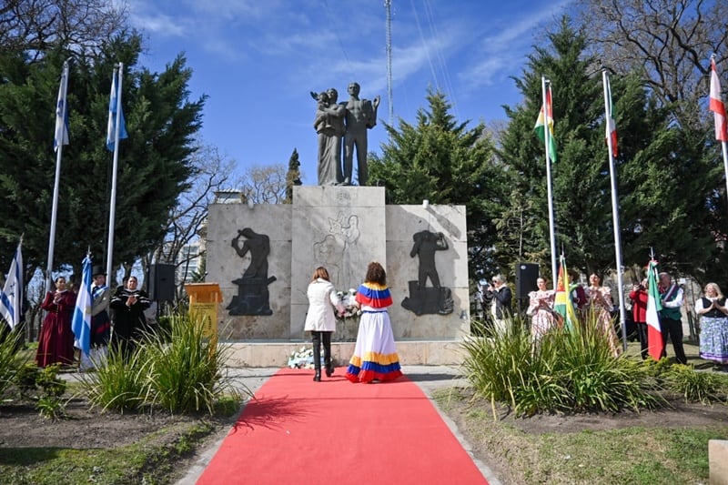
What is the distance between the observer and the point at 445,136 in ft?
77.6

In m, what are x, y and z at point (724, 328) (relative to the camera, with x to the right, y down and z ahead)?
(6.75, 1.62, 9.62)

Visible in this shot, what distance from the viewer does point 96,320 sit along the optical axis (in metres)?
9.80

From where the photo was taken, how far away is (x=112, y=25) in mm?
18344

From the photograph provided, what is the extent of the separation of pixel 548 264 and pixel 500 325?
13.6m

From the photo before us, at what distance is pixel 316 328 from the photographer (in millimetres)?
8164

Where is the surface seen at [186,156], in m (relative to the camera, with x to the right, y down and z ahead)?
(-6.05, -2.91, 17.48)

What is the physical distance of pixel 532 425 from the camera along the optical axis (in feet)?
16.8

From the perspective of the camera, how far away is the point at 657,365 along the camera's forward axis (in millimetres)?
6574

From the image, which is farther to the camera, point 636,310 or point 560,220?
point 560,220

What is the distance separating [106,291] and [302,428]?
6.04 meters

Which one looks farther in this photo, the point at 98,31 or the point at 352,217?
the point at 98,31

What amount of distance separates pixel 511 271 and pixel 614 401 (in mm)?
15956

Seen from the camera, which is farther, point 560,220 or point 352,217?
point 560,220

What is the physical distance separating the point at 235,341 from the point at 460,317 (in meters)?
5.43

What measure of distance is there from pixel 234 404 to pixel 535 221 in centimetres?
1611

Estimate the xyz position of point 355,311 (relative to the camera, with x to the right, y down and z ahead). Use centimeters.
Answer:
(-18, 147, 1093)

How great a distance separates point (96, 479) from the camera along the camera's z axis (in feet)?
12.3

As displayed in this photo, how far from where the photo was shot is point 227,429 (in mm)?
5461

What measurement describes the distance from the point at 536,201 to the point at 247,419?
15786 mm

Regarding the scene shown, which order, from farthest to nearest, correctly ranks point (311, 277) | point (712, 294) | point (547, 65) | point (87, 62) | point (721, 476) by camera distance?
1. point (547, 65)
2. point (87, 62)
3. point (311, 277)
4. point (712, 294)
5. point (721, 476)

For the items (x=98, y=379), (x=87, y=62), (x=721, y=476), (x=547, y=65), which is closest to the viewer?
(x=721, y=476)

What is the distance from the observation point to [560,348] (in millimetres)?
5922
